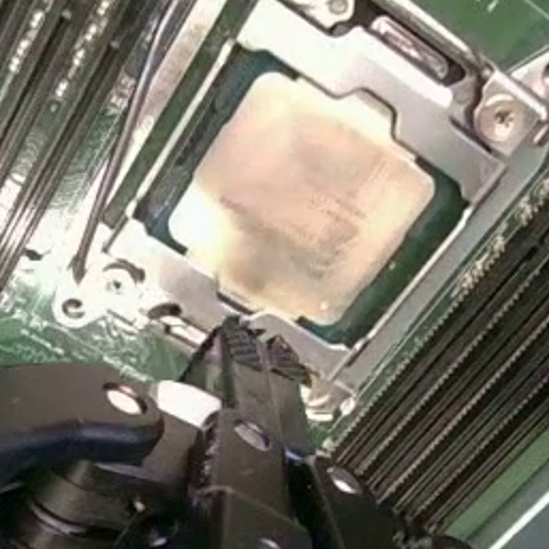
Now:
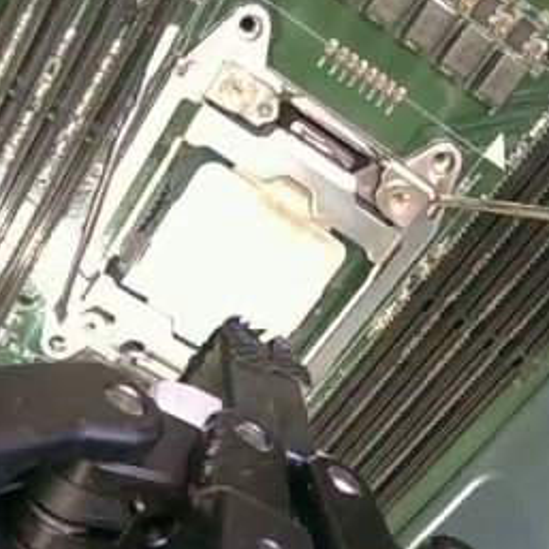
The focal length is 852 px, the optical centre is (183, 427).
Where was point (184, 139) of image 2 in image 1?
[237, 42]
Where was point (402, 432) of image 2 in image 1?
[488, 412]
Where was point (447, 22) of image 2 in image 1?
out of view
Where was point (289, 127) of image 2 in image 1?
[369, 25]
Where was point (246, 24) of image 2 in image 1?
out of view
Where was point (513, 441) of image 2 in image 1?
out of view
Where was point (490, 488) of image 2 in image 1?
out of view
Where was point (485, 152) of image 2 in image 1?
out of view
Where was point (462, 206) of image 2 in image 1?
out of view
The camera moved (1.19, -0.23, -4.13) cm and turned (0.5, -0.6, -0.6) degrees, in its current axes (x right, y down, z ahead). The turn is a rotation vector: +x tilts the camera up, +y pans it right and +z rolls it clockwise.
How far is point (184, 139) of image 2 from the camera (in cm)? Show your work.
Same point in image 1: (237, 42)
Lens distortion: small
Corrected for the turn = (237, 42) rotated by (-0.5, 0.6, 0.6) degrees = (250, 51)
Disparity in y = 51 − 139 = -88 px
Pixels from centre = 51 − 427 = -376 px
Depth = (focal length × move down − pixels from centre × move ahead) / disparity = (852 × (-0.23) − (-376) × (-4.13)) / (-88) = (-195.96 − 1552.88) / (-88) = -1748.84 / (-88) = 19.9 cm
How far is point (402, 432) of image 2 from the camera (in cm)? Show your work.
Same point in image 1: (488, 412)
Lens distortion: small
Corrected for the turn = (488, 412) rotated by (-0.5, 0.6, 0.6) degrees = (498, 423)
Disparity in x = 498 − 402 = 96 px
Pixels from centre = 498 − 183 = 315 px
Depth = (focal length × move right − pixels from centre × move ahead) / disparity = (852 × 1.19 − 315 × (-4.13)) / 96 = (1013.88 − (-1300.95)) / 96 = 2314.83 / 96 = 24.1 cm
